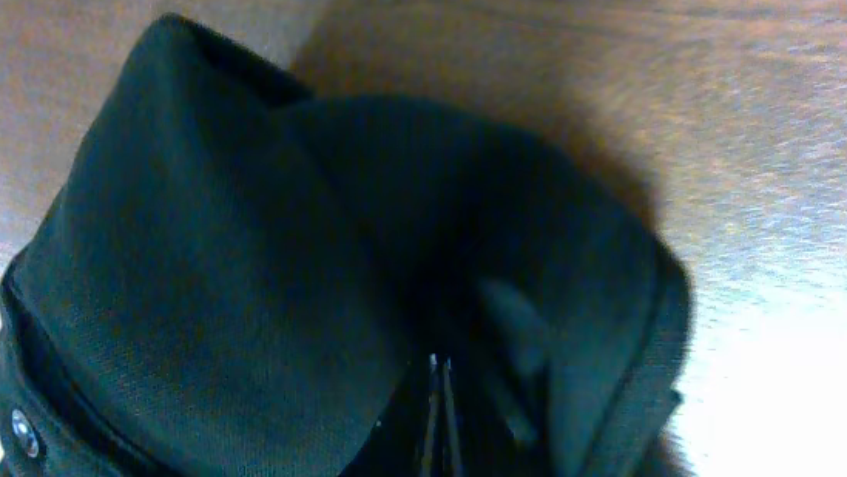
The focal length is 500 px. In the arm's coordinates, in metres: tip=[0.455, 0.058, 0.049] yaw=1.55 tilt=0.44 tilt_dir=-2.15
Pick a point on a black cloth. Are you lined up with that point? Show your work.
Black cloth: pixel (253, 238)
Spot straight below the gripper: (512, 282)
Gap right in the picture ≈ -0.046 m
Gap up in the picture ≈ 0.022 m
Picture right, in the arm's axes = (cos(yaw), sin(yaw)) = (cos(1.55), sin(1.55)) = (0.021, 1.000)
Picture up, in the arm's axes = (-sin(yaw), cos(yaw)) = (-1.000, 0.021)
Move = gap right * picture right + gap up * picture up = -0.046 * (0.021, 1.000) + 0.022 * (-1.000, 0.021) = (-0.023, -0.046) m
Goal = tip + move = (0.455, 0.058) + (-0.023, -0.046) = (0.432, 0.012) m
Distance to move = sqrt((-0.023)^2 + (-0.046)^2) = 0.051 m
Lined up (within 0.02 m)? 0.051 >= 0.02, so no
